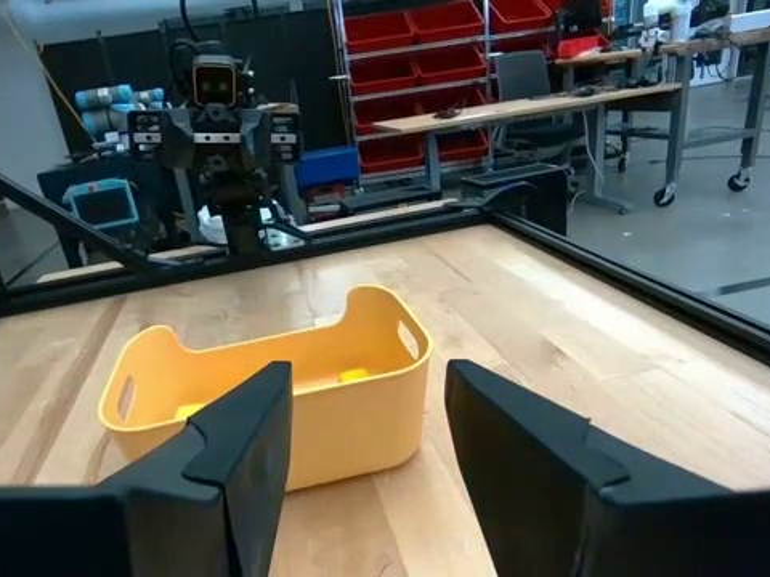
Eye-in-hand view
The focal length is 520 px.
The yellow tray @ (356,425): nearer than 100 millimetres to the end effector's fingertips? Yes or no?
no
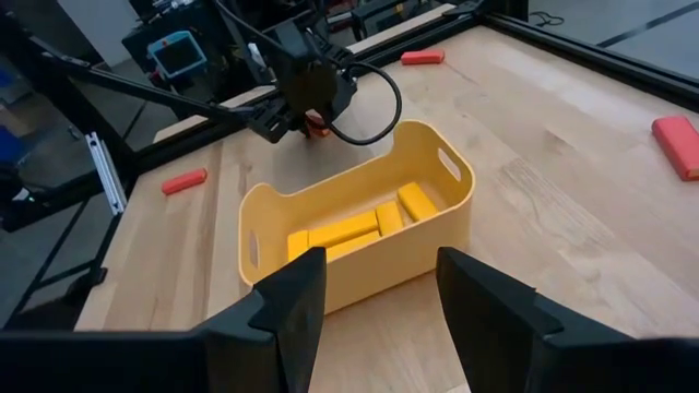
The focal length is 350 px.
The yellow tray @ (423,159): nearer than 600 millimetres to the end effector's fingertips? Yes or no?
yes
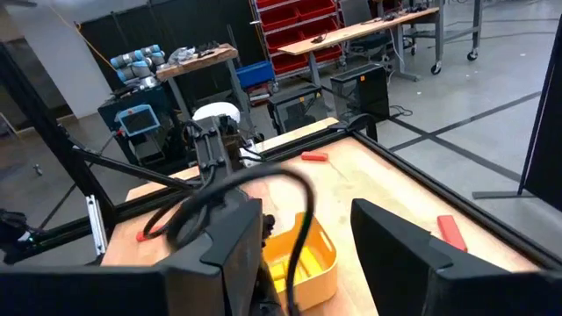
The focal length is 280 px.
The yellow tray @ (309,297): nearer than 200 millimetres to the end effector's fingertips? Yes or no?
no
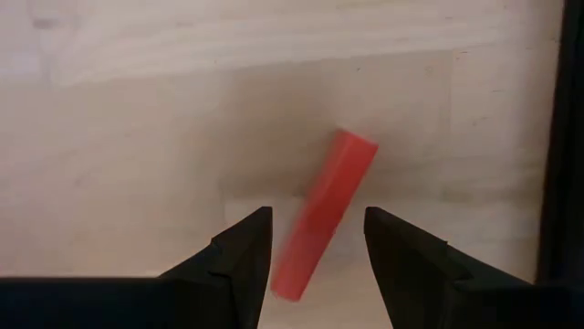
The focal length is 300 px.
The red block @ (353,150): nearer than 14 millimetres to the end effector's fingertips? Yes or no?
no
